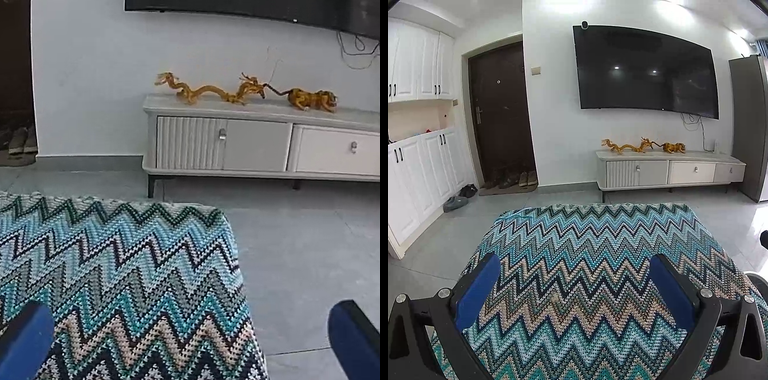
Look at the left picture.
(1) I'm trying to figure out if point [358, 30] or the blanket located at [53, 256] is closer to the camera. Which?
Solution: the blanket located at [53, 256]
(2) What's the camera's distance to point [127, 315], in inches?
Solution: roughly 12.5in
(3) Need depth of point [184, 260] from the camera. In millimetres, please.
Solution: roughly 401mm
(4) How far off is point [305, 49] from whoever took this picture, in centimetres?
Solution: roughly 159.3cm
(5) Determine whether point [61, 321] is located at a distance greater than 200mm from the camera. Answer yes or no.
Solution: yes
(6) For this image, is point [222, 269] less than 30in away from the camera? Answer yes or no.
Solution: yes
